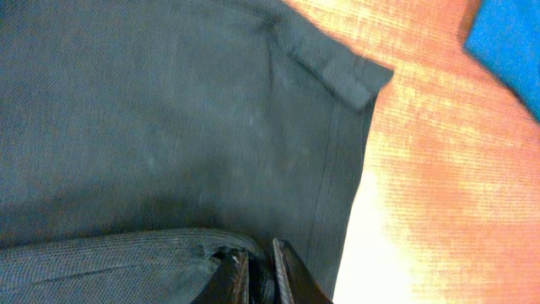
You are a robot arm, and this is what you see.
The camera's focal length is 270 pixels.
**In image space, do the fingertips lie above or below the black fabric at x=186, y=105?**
The fingertips appear below the black fabric at x=186, y=105 in the 2D image.

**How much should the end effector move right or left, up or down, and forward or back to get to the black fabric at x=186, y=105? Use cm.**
3.5 centimeters to the left, 4.0 centimeters up and 4.5 centimeters forward.

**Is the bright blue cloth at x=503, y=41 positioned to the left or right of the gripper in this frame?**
From what I can see, right.

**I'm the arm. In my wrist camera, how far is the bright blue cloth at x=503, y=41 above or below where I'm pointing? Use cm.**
Nudge it 6.3 centimeters up.

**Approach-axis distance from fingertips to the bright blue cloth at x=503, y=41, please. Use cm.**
10.4 centimeters in the pointing direction.

